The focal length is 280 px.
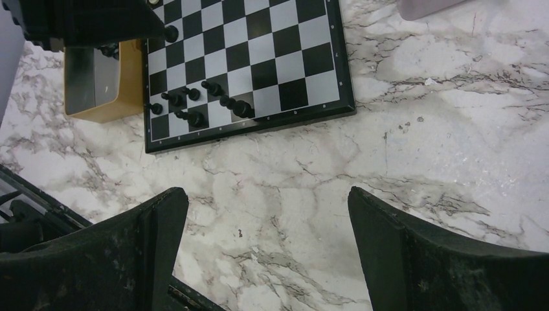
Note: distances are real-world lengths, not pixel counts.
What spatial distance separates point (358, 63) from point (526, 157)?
0.566 ft

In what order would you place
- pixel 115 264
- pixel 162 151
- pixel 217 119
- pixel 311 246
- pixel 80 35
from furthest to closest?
pixel 162 151 → pixel 217 119 → pixel 311 246 → pixel 80 35 → pixel 115 264

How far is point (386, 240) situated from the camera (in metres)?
0.098

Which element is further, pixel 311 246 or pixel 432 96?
pixel 311 246

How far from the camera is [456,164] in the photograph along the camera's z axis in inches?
10.06

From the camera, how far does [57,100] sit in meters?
0.498

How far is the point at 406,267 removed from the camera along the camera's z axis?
0.269 ft

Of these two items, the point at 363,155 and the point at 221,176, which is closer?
the point at 363,155

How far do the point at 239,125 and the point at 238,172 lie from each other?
0.188 feet

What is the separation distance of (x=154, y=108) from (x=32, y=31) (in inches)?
8.82

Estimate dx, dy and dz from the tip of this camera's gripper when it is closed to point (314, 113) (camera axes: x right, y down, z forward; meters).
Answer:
(0.045, -0.064, 0.145)

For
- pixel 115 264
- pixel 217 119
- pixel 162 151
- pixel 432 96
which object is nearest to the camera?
pixel 115 264

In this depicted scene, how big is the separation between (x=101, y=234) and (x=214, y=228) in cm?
27.4

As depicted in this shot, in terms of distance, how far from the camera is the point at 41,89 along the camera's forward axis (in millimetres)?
522

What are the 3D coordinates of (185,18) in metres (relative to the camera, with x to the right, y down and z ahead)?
(-0.122, -0.187, 0.375)

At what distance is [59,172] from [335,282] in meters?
0.485

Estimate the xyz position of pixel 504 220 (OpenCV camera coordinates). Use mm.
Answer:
(196, 54, 238)

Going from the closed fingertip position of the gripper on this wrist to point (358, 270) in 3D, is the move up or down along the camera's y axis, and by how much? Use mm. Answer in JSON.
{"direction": "down", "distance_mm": 94}

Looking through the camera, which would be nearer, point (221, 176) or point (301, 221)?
point (301, 221)

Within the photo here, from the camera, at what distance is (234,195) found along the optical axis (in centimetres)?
34.2

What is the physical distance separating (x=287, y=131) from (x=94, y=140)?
332 mm

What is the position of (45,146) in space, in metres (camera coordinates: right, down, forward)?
(-0.415, -0.020, 0.500)

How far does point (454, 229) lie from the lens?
0.252 metres

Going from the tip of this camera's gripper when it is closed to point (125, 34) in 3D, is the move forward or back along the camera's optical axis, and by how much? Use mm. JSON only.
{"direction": "forward", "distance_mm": 63}

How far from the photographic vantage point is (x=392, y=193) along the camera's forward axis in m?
0.275

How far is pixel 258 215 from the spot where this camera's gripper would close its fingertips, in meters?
0.186

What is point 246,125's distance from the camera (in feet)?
1.063
